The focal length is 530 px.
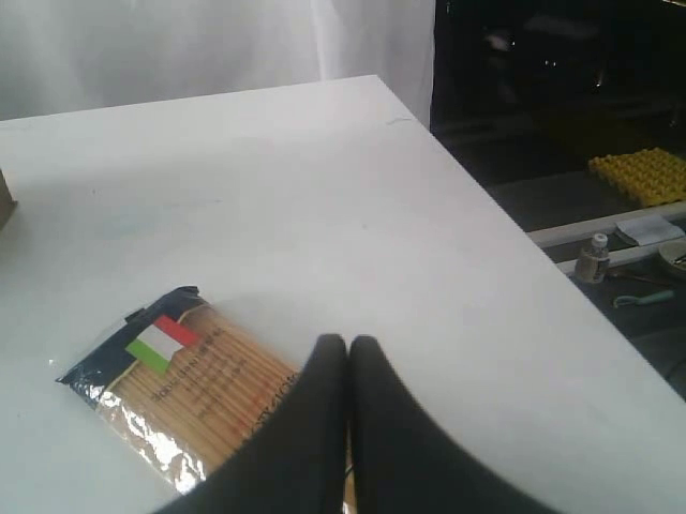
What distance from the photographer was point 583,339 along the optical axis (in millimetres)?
352

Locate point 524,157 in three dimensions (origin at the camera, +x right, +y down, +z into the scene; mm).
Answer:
(536, -224, 1553)

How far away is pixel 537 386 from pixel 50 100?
26.68 inches

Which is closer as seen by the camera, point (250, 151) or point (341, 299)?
point (341, 299)

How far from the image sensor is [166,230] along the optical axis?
0.457 m

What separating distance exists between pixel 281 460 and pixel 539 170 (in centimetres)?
155.0

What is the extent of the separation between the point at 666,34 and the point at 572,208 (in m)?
0.876

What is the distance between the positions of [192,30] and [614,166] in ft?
3.847

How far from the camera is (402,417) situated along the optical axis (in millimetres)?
83

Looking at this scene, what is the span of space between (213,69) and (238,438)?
0.579 m

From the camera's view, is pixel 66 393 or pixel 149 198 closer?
pixel 66 393

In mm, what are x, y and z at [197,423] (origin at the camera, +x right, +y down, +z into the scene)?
(-76, 100, 280)

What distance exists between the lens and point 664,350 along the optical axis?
0.951 meters

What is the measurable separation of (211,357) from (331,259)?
0.461ft

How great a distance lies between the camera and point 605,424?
304 mm

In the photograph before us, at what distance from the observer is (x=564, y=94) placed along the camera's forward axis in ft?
6.121

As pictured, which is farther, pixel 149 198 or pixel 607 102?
pixel 607 102

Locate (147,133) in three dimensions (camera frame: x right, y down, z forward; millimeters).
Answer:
(-221, -116, 607)

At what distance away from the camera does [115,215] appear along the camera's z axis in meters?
0.478

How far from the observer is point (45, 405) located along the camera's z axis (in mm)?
318

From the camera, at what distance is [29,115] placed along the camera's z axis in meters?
0.702

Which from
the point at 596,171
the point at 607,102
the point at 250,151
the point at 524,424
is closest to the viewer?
the point at 524,424

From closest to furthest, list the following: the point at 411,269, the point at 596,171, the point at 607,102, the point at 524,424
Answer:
the point at 524,424 → the point at 411,269 → the point at 596,171 → the point at 607,102
